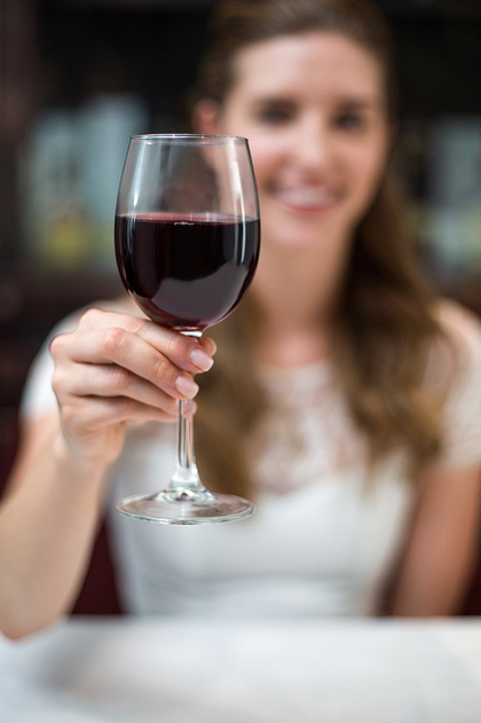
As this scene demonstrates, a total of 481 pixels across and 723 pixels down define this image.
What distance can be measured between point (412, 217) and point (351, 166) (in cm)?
107

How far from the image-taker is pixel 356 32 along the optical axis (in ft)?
4.40

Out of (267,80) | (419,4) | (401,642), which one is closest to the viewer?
(401,642)

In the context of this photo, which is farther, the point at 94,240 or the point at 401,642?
the point at 94,240

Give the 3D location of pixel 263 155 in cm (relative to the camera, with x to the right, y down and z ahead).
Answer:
(3, -29, 123)

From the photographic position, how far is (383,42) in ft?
4.66

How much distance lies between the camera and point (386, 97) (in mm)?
1408

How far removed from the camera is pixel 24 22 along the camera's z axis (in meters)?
2.09

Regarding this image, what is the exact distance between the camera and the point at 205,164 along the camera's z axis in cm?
66

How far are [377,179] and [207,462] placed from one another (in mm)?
563

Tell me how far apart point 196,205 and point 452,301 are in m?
1.46

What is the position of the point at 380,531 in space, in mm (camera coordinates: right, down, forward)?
(214, 259, 1338)

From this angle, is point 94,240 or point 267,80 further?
point 94,240

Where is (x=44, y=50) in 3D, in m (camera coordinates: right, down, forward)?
(-0.50, -0.79, 2.21)

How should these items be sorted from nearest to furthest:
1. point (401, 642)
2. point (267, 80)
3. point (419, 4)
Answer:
point (401, 642), point (267, 80), point (419, 4)

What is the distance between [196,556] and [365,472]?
29 centimetres

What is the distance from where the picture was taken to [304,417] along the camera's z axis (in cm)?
139

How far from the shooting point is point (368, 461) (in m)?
1.33

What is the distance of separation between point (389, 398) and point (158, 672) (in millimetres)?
672

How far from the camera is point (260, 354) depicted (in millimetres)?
1444

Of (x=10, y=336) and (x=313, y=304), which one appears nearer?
(x=313, y=304)

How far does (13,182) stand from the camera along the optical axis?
214 centimetres

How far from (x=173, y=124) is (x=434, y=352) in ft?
3.92
